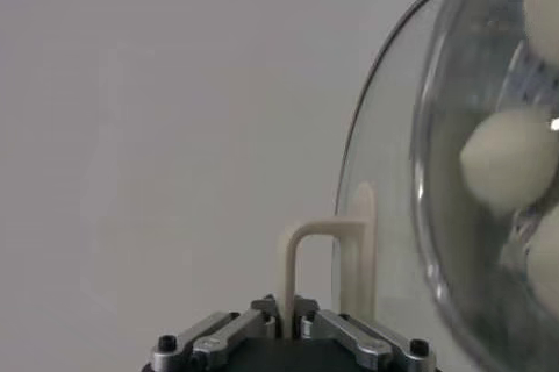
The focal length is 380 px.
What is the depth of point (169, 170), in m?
0.517
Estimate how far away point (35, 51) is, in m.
0.530
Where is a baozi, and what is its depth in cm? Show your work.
Position in the image: (509, 156)
Edge pixels: (487, 118), (536, 199)
Apparent span = sqrt((536 - 487)^2 + (199 - 118)^2) = 95 px
True span ≈ 6.3 cm
Depth = focal length * true span / apparent span = 380 * 6.3 / 95 = 25.2 cm
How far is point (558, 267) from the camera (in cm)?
19.3
